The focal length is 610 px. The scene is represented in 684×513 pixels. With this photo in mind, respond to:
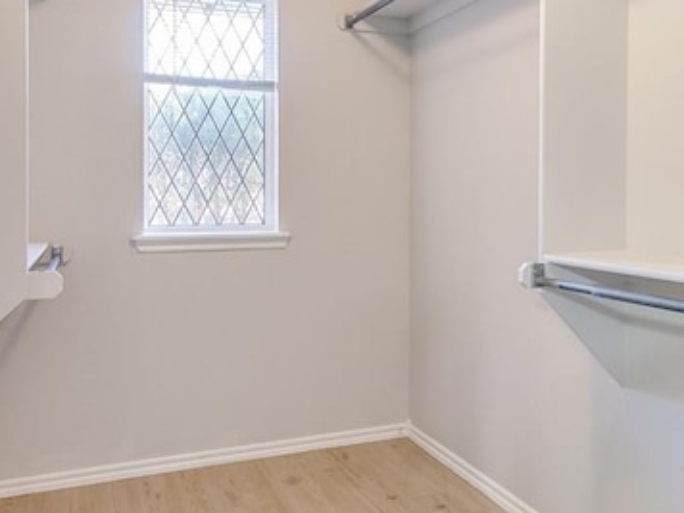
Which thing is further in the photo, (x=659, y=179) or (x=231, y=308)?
(x=231, y=308)

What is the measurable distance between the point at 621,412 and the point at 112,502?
1.91 m

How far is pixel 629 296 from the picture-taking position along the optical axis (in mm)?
1519

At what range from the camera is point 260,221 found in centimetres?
288

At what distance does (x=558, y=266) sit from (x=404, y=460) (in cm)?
147

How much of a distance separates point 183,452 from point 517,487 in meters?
1.42

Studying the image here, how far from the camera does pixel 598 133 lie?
176cm

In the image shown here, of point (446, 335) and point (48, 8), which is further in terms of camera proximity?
point (446, 335)

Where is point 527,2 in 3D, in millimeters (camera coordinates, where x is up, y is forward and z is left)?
(925, 2158, -673)

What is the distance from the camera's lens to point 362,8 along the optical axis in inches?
109

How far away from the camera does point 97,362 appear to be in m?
2.58

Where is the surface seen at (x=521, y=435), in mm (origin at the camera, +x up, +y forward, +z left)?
(-670, 2364, -678)

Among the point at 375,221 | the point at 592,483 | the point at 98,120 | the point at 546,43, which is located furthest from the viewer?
the point at 375,221

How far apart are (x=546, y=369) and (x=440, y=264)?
0.76 meters

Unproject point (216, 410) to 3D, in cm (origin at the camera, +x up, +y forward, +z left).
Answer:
(-69, 279, 57)

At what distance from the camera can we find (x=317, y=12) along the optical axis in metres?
2.78

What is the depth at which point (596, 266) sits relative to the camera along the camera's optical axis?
61.3 inches

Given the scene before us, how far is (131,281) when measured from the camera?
8.54ft

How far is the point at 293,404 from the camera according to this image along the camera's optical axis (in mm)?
2916

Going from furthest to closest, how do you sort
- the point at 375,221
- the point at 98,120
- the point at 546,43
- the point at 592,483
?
1. the point at 375,221
2. the point at 98,120
3. the point at 592,483
4. the point at 546,43

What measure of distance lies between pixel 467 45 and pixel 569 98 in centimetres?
93

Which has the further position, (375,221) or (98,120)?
(375,221)

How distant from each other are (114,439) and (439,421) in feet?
4.76
